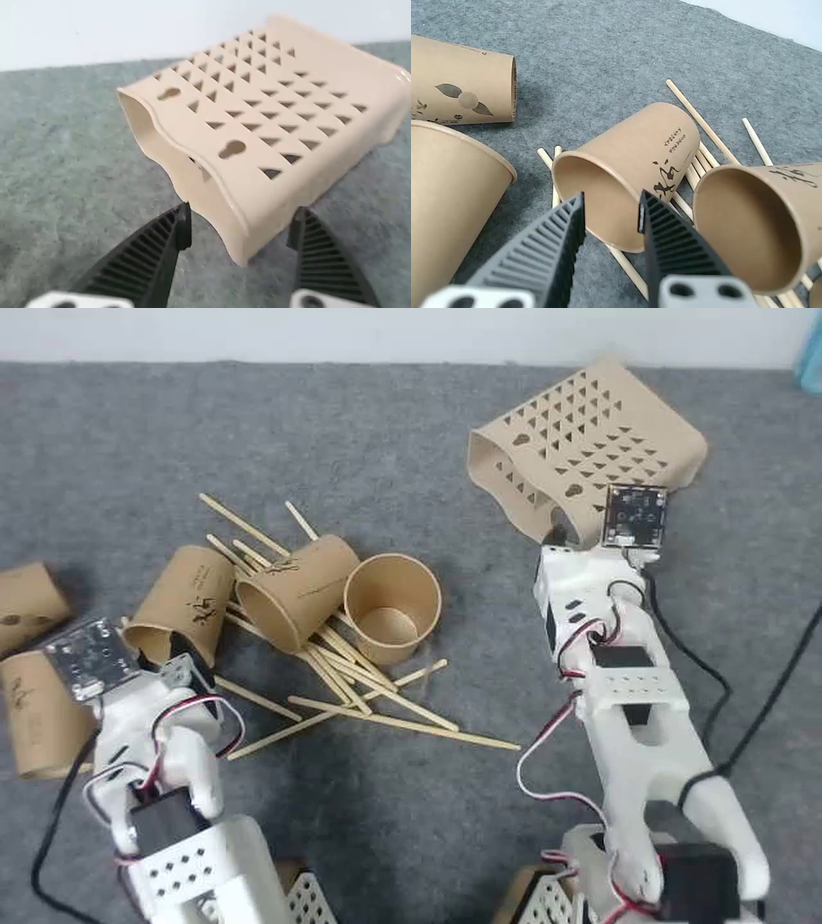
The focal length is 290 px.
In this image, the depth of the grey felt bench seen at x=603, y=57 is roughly 29 cm.
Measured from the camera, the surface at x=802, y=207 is 12 cm away.
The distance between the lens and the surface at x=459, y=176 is 14 cm.
